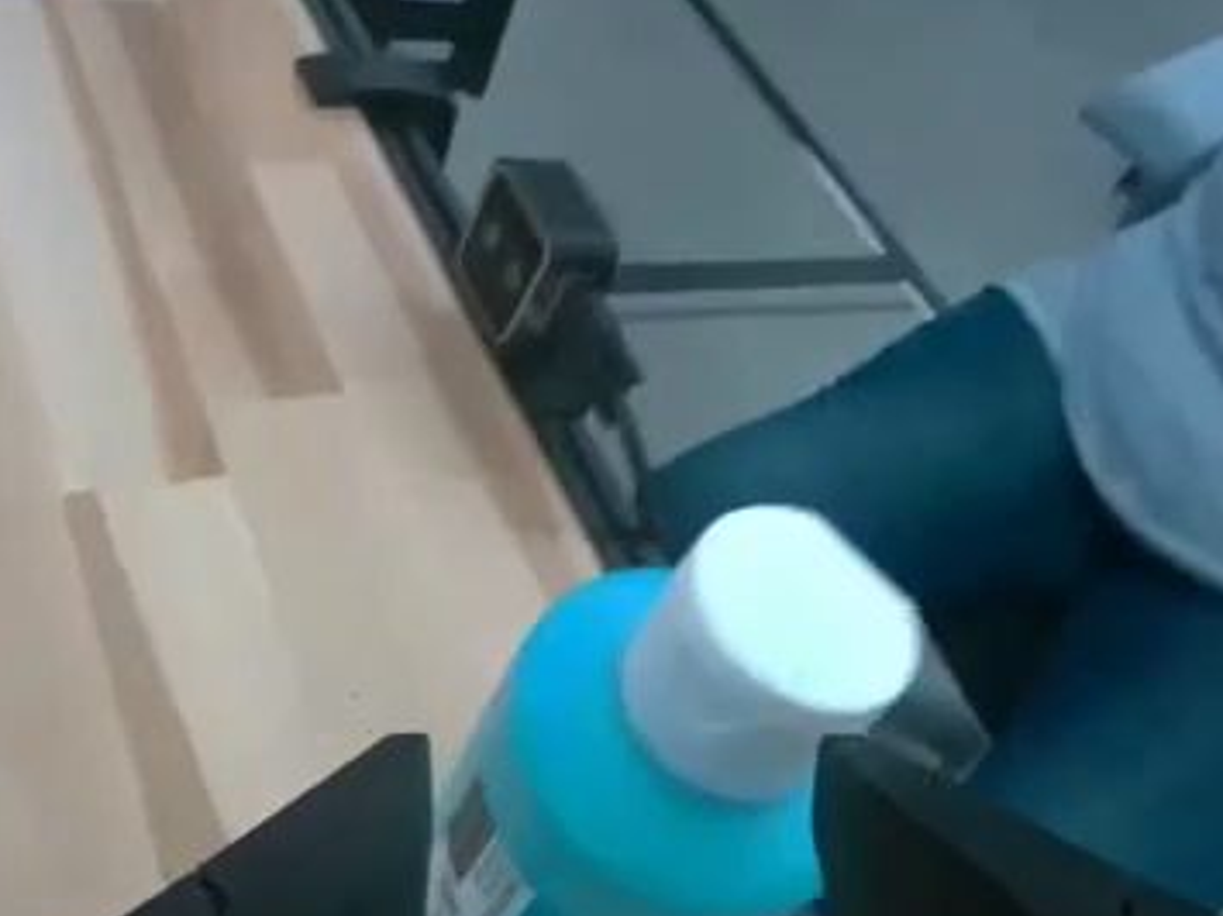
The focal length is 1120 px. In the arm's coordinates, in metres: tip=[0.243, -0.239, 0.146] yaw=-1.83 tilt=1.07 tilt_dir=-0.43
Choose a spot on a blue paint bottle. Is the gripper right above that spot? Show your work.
Blue paint bottle: at (625, 859)
Spot straight below the gripper: (563, 902)
Offset right in the picture ≈ 0.006 m
Offset up in the picture ≈ 0.004 m
Picture right, in the arm's axes = (cos(yaw), sin(yaw)) = (cos(-1.83), sin(-1.83)) = (-0.256, -0.967)
Picture up, in the arm's axes = (-sin(yaw), cos(yaw)) = (0.967, -0.256)
Move = offset right * picture right + offset up * picture up = 0.006 * (-0.256, -0.967) + 0.004 * (0.967, -0.256) = (0.002, -0.007) m
Goal = tip + move = (0.243, -0.239) + (0.002, -0.007) = (0.245, -0.246) m
Distance to move = sqrt(0.002^2 + (-0.007)^2) = 0.007 m
Lined up (within 0.02 m)? 0.007 < 0.02, so yes
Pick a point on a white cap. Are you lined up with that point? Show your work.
White cap: at (769, 662)
Spot straight below the gripper: (563, 902)
Offset right in the picture ≈ 0.012 m
Offset up in the picture ≈ 0.014 m
Picture right, in the arm's axes = (cos(yaw), sin(yaw)) = (cos(-1.83), sin(-1.83)) = (-0.256, -0.967)
Picture up, in the arm's axes = (-sin(yaw), cos(yaw)) = (0.967, -0.256)
Move = offset right * picture right + offset up * picture up = 0.012 * (-0.256, -0.967) + 0.014 * (0.967, -0.256) = (0.010, -0.015) m
Goal = tip + move = (0.243, -0.239) + (0.010, -0.015) = (0.253, -0.254) m
Distance to move = sqrt(0.010^2 + (-0.015)^2) = 0.018 m
Lined up (within 0.02 m)? 0.018 < 0.02, so yes
